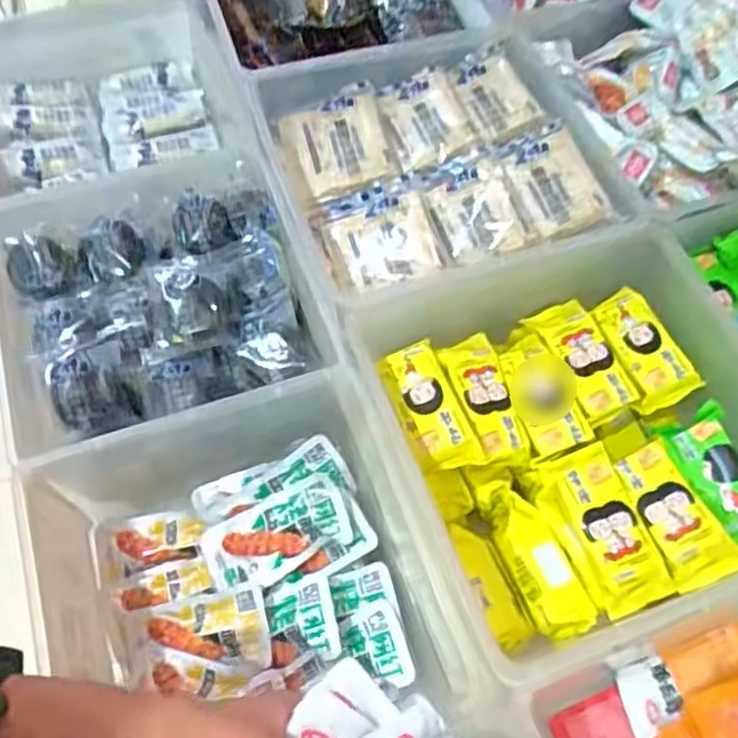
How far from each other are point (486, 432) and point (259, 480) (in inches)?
8.65

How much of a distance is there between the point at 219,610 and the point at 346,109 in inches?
18.94

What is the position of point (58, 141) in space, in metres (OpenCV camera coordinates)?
(-0.355, -0.261, 0.829)

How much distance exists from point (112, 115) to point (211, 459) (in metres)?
0.457

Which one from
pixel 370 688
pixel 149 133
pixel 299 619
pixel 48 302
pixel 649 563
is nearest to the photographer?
pixel 370 688

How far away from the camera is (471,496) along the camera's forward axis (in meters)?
0.590

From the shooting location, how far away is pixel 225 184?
74.1 cm

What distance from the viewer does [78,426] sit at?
24.99 inches

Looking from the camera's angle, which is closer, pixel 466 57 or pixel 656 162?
pixel 656 162

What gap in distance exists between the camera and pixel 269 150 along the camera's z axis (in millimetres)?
748

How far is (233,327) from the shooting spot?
2.294 ft

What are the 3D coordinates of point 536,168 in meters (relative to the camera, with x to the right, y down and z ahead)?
(0.150, -0.180, 0.650)

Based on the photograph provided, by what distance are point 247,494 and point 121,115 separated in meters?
0.495

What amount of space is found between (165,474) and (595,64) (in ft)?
1.948

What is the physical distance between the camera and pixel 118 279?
0.720 metres

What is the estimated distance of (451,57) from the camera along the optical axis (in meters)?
0.722

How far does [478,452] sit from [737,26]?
498 mm

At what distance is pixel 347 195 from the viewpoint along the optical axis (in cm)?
67.8

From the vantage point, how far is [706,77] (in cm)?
71.0

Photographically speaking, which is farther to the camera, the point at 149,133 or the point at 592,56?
the point at 149,133

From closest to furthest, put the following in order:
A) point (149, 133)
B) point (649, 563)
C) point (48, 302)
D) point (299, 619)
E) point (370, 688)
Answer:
point (370, 688) → point (649, 563) → point (299, 619) → point (48, 302) → point (149, 133)

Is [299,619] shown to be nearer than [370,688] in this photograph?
No

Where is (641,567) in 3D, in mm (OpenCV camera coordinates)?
(197, 143, 525)
